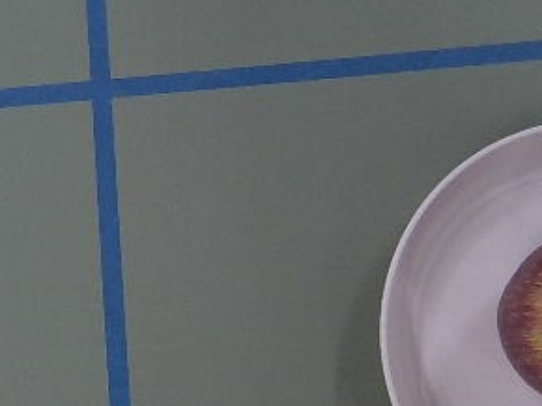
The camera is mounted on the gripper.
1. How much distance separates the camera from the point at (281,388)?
The depth is 40.9cm.
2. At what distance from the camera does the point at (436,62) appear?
The point at (436,62) sits about 44.2cm away.
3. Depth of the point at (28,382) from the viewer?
The point at (28,382) sits about 41.2cm away.
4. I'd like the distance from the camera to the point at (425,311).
That's 40.8cm.
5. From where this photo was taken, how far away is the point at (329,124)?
43.6cm or so.
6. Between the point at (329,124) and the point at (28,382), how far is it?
About 19.4cm, straight-line.
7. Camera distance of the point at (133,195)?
Somewhere near 43.1cm.
